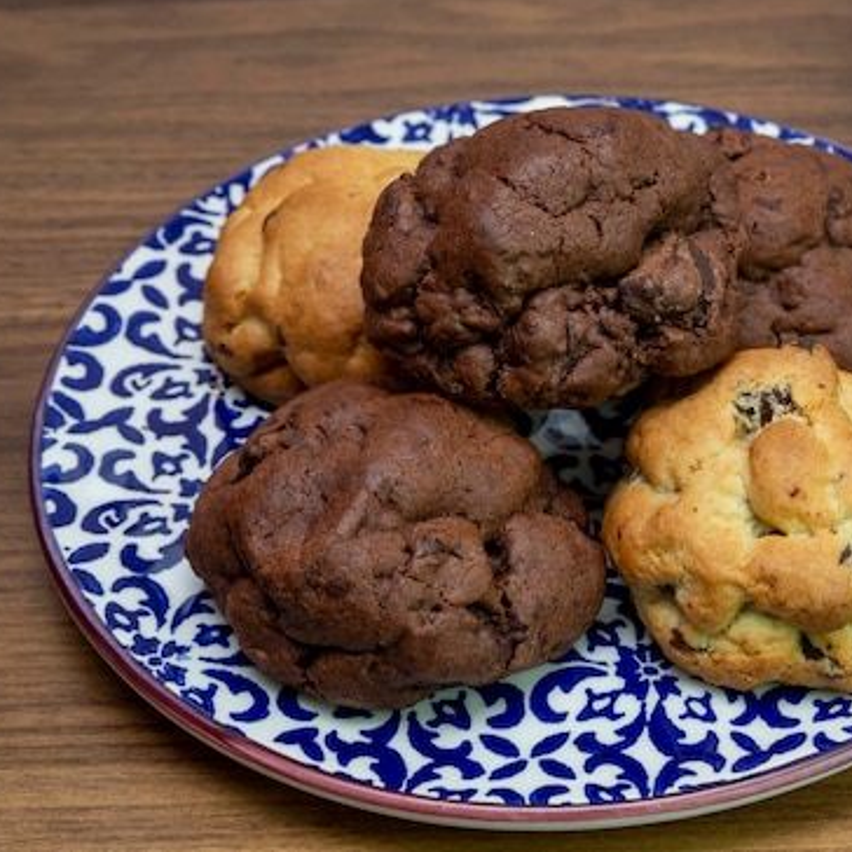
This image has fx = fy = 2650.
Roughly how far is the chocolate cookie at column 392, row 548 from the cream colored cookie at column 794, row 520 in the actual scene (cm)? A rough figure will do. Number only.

8

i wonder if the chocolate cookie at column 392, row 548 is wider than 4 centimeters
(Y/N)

Y.

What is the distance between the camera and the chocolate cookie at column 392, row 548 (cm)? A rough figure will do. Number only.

50

